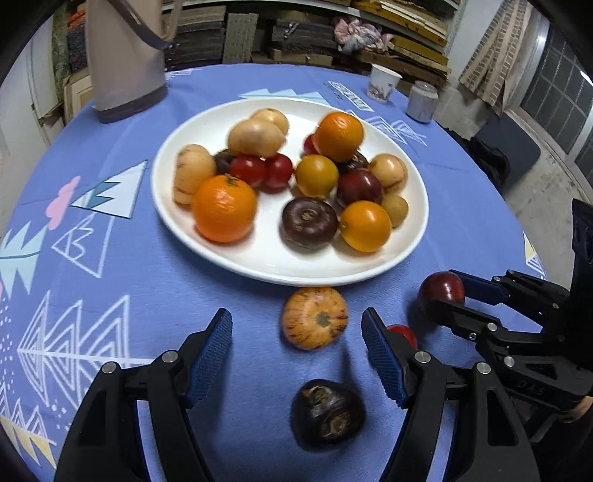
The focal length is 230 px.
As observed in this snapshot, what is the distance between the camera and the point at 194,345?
82 millimetres

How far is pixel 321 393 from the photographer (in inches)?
4.23

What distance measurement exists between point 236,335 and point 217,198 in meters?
0.087

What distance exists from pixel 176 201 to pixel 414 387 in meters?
0.183

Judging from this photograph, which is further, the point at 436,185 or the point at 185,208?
the point at 436,185

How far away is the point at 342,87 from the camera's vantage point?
432 millimetres

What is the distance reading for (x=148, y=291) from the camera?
0.454 ft

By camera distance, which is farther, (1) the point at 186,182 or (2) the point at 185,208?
(2) the point at 185,208

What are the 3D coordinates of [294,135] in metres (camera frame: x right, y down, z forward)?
(-0.004, -0.143, 0.252)

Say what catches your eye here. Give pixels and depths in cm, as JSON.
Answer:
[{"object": "dark brown fruit", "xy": [327, 413], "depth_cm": 9.9}, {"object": "striped orange-yellow fruit", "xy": [314, 318], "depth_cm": 12.2}, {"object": "dark purple round fruit", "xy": [310, 223], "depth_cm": 15.7}]

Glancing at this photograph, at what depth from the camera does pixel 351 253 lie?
0.565ft

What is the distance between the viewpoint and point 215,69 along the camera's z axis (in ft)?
1.308

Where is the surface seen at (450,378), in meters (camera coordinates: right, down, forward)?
(0.059, 0.048, 0.063)

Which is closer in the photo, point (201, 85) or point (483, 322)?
point (483, 322)

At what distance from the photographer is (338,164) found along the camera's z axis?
7.79 inches

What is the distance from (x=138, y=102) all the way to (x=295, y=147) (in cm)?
31.8

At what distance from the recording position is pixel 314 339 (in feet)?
0.393

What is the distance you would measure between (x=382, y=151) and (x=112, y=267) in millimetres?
303
